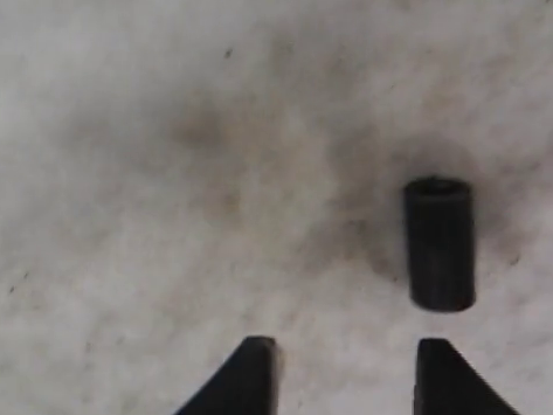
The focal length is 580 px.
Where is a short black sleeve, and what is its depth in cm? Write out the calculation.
Position in the image: (440, 242)
Edges: (439, 177), (439, 311)
Span in the image = 311 − 177 = 134 px
True span ≈ 3.6 cm
Distance = focal length × true span ÷ span in the image = 580 × 3.6 ÷ 134 = 15.6 cm
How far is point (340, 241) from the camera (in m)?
0.152
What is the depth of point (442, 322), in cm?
16.8
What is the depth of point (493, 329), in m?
0.172
